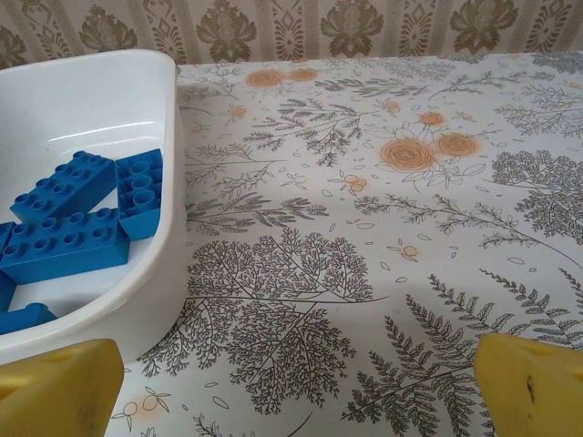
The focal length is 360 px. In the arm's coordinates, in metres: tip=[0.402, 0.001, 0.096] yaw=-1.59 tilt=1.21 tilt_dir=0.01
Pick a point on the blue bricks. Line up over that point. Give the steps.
Blue bricks: pixel (68, 237)
Going straight down, the gripper lands at: (310, 433)
Gap right in the image ≈ -0.135 m
Gap up in the image ≈ 0.097 m
Image right, in the arm's axes = (cos(yaw), sin(yaw)) = (cos(-1.59), sin(-1.59)) = (-0.019, -1.000)
Image up, in the arm's axes = (-sin(yaw), cos(yaw)) = (1.000, -0.019)
Move = gap right × image right + gap up × image up = -0.135 × (-0.019, -1.000) + 0.097 × (1.000, -0.019) = (0.100, 0.133) m
Goal = tip + move = (0.402, 0.001) + (0.100, 0.133) = (0.502, 0.134) m
Distance to move = √(0.100² + 0.133²) = 0.166 m
Lined up to begin with (within 0.02 m)? 0.166 ≥ 0.02, so no
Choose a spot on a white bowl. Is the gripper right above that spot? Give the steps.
White bowl: pixel (168, 274)
Going straight down, the gripper lands at: (310, 433)
Gap right in the image ≈ -0.058 m
Gap up in the image ≈ 0.053 m
Image right, in the arm's axes = (cos(yaw), sin(yaw)) = (cos(-1.59), sin(-1.59)) = (-0.019, -1.000)
Image up, in the arm's axes = (-sin(yaw), cos(yaw)) = (1.000, -0.019)
Move = gap right × image right + gap up × image up = -0.058 × (-0.019, -1.000) + 0.053 × (1.000, -0.019) = (0.054, 0.057) m
Goal = tip + move = (0.402, 0.001) + (0.054, 0.057) = (0.456, 0.058) m
Distance to move = √(0.054² + 0.057²) = 0.079 m
Lined up (within 0.02 m)? 0.079 ≥ 0.02, so no
